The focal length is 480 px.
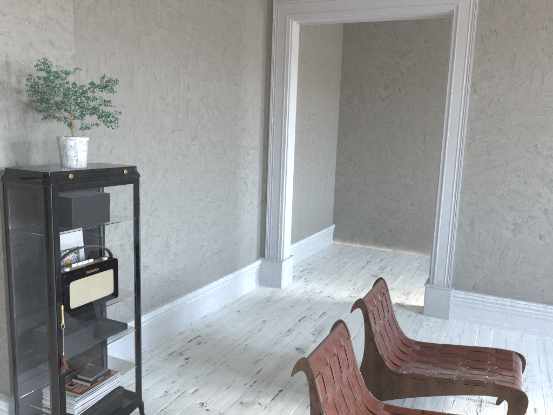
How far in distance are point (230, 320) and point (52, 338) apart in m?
2.19

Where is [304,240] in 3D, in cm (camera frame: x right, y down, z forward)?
(9, 44, 630)

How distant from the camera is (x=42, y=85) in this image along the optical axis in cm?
242

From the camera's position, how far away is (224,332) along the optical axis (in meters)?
3.99

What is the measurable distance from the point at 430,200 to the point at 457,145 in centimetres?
257

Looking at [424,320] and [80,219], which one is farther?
[424,320]

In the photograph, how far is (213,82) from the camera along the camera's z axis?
4.12m

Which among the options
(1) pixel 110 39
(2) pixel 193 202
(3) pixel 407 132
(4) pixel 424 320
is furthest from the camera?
(3) pixel 407 132

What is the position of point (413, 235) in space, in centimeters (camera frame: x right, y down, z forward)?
(168, 41, 690)

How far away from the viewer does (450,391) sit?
2.69 m

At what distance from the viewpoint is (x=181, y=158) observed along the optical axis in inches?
151

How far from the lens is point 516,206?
4152 mm

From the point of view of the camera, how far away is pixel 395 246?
23.1 feet

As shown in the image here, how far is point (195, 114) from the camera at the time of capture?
393cm

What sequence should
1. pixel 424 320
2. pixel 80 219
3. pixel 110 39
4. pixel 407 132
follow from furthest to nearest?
1. pixel 407 132
2. pixel 424 320
3. pixel 110 39
4. pixel 80 219

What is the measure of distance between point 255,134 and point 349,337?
2889mm

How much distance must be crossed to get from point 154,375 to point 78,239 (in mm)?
1455

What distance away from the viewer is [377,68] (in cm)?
681

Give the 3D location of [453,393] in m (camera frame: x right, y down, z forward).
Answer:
(0.88, 1.05, 2.69)

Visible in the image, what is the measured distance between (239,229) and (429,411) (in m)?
2.83

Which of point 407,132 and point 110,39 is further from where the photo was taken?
point 407,132

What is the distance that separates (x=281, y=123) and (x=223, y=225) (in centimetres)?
124
